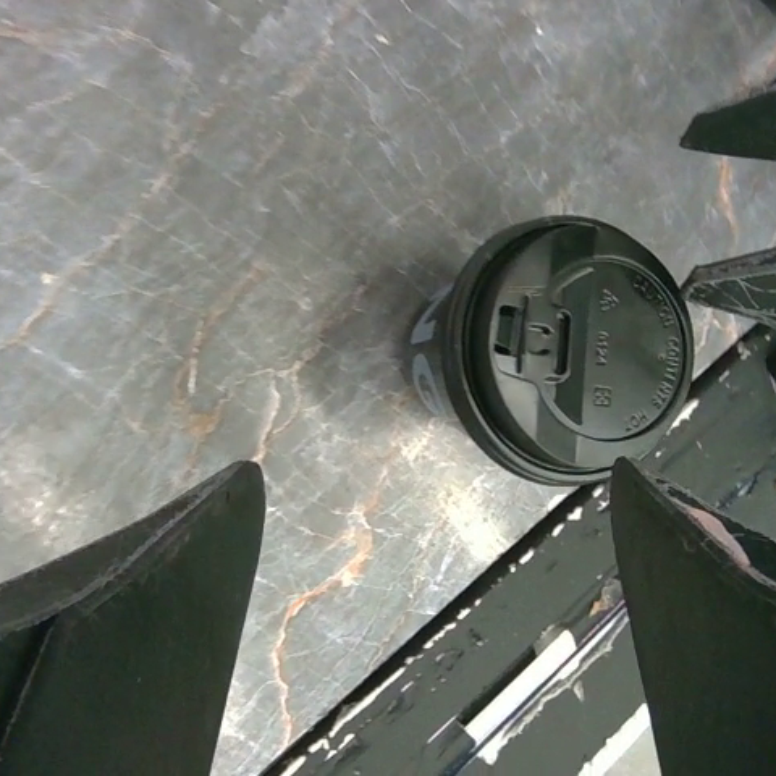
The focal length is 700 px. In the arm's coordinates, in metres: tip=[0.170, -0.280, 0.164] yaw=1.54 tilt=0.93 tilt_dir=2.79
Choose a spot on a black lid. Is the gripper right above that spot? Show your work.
Black lid: at (576, 356)
Spot straight below the gripper: (290, 427)
Offset right in the image: about 0.071 m
Offset up in the image: about 0.028 m
Image right, in the arm's axes = (cos(yaw), sin(yaw)) = (cos(1.54), sin(1.54)) = (0.031, 1.000)
Image up, in the arm's axes = (-sin(yaw), cos(yaw)) = (-1.000, 0.031)
Move = offset right * image right + offset up * image up = 0.071 * (0.031, 1.000) + 0.028 * (-1.000, 0.031) = (-0.026, 0.072) m
Target = tip + move = (0.170, -0.280) + (-0.026, 0.072) = (0.144, -0.208) m
Distance to move = sqrt((-0.026)^2 + 0.072^2) = 0.077 m
Lined up (within 0.02 m)? 0.077 >= 0.02, so no
